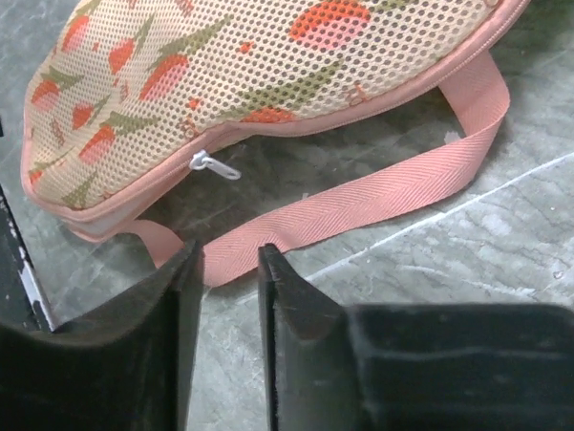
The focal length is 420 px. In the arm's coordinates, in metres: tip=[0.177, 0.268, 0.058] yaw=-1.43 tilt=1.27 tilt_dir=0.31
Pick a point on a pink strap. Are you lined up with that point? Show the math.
Pink strap: at (422, 179)
Spot straight below the gripper: (287, 275)
Error right in the image ≈ 0.064 m
Error up in the image ≈ 0.031 m
Image right, in the arm's axes = (cos(yaw), sin(yaw)) = (cos(-1.43), sin(-1.43)) = (0.140, -0.990)
Image up, in the arm's axes = (-sin(yaw), cos(yaw)) = (0.990, 0.140)
Move = error right * image right + error up * image up = 0.064 * (0.140, -0.990) + 0.031 * (0.990, 0.140) = (0.040, -0.059) m
New position = tip + move = (0.177, 0.268) + (0.040, -0.059) = (0.217, 0.209) m
Distance to move = sqrt(0.040^2 + (-0.059)^2) = 0.071 m
Lined up (within 0.02 m)? 0.071 >= 0.02, so no
